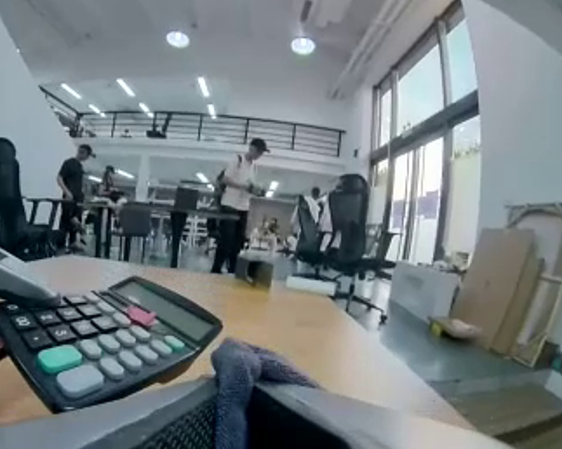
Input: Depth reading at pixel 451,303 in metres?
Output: 2.17 m
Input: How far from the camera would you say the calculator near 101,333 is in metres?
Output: 0.14 m
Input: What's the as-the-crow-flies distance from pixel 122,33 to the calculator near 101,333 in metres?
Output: 7.41 m
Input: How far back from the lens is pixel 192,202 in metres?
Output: 1.72 m
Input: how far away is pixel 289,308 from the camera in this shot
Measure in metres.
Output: 0.62 m
